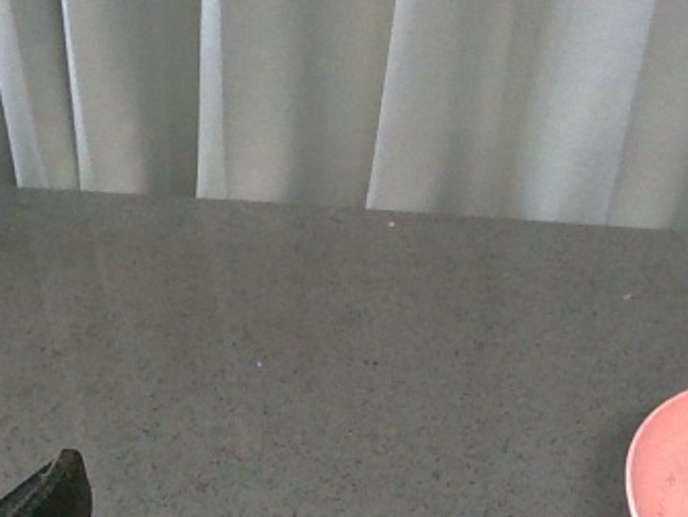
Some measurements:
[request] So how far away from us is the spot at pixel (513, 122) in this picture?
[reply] 27.9 in.
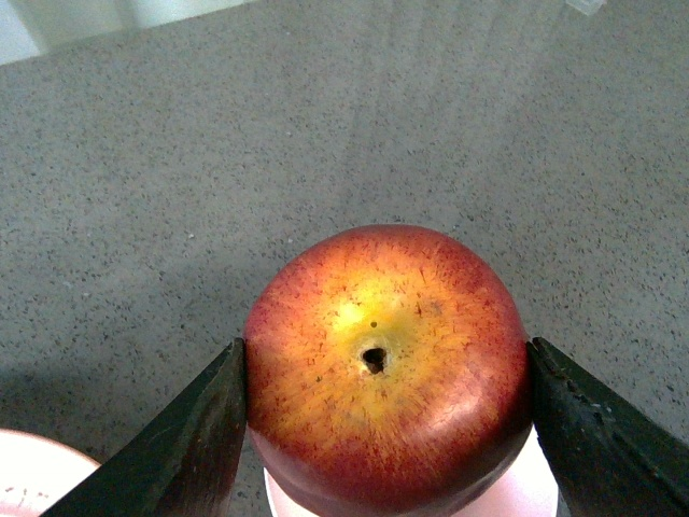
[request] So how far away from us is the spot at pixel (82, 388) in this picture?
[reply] 8.2 in.
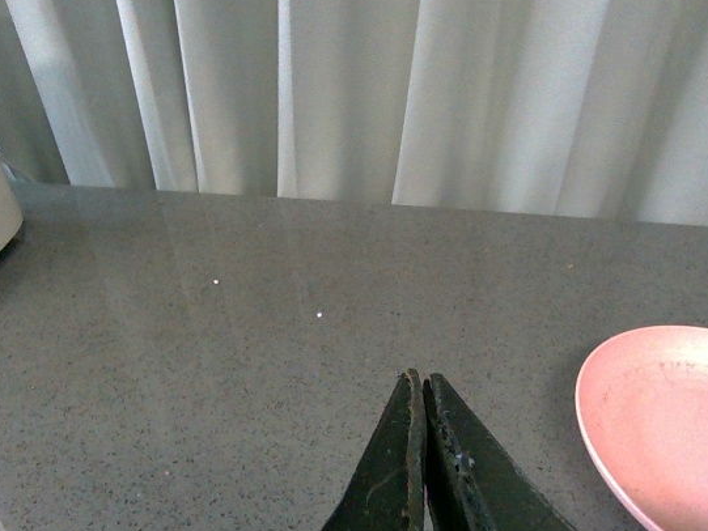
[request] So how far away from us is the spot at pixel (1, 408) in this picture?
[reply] 15.9 in.
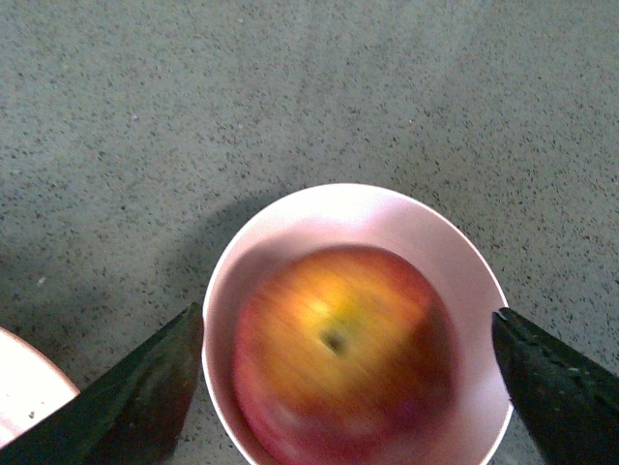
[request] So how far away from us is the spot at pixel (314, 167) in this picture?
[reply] 8.5 in.
